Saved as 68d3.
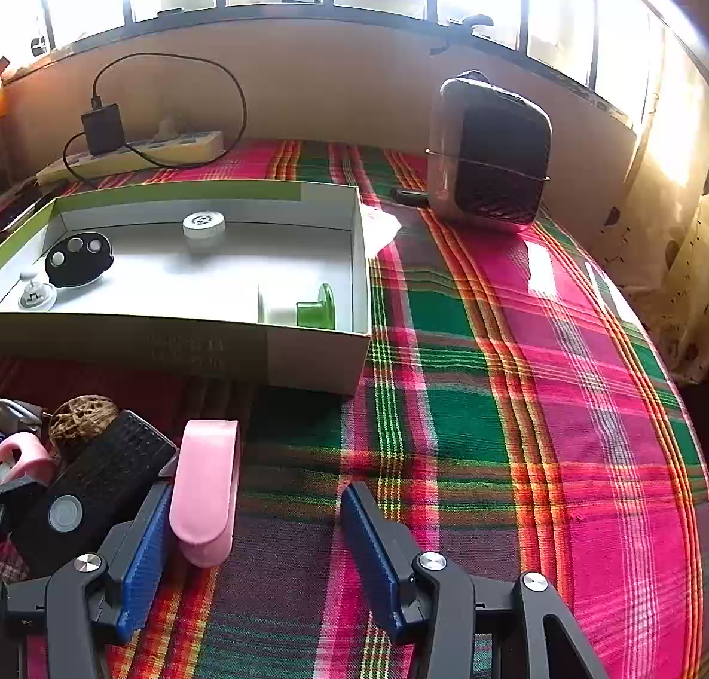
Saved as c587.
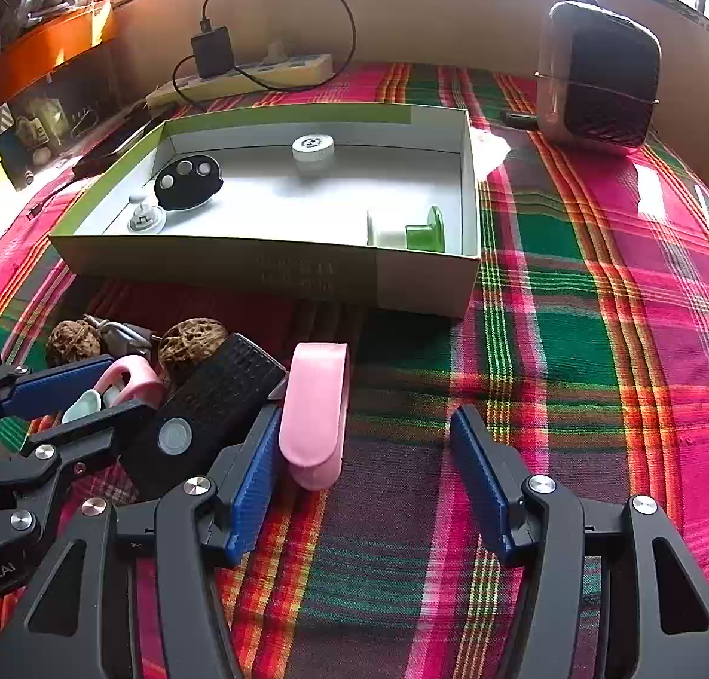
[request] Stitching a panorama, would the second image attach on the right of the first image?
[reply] no
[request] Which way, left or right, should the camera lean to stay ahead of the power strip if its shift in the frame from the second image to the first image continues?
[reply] left
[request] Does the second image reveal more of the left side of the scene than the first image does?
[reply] yes
